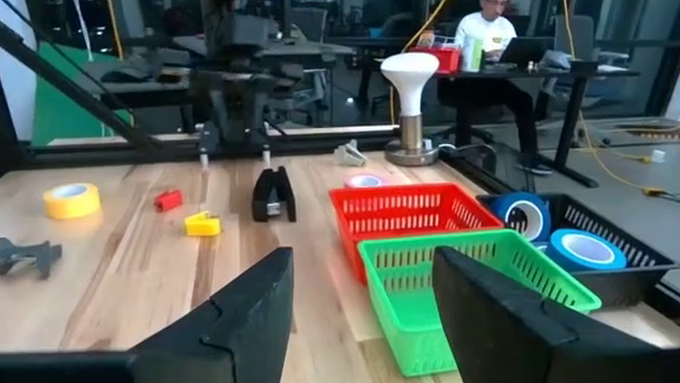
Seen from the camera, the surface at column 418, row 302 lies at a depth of 36.7 cm.
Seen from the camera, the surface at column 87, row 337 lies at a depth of 31.6 cm.
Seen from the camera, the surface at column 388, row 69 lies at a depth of 67.9 cm.
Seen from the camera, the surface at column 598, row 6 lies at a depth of 345.1 cm.
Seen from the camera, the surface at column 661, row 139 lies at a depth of 393.2 cm.
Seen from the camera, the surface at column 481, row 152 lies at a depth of 74.1 cm.
